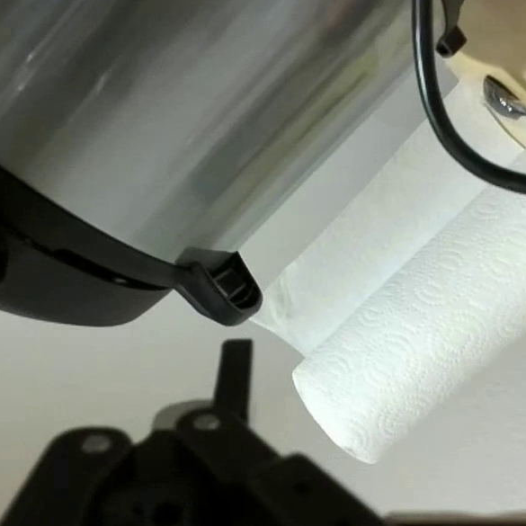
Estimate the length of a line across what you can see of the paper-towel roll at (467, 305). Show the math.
True size ≈ 10.1 cm
Edges: (419, 251), (504, 348)
Apparent size = √((504 - 419)² + (348 - 251)²) = 129 px
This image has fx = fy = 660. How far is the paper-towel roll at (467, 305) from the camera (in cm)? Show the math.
Distance from the camera = focal length · true size / apparent size = 660 · 10.1 / 129 = 51.7 cm
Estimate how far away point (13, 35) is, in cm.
21.9
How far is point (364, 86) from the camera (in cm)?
30.5
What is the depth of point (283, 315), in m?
0.625
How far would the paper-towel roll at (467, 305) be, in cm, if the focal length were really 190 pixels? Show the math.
Distance from the camera = focal length · true size / apparent size = 190 · 10.1 / 129 = 14.9 cm
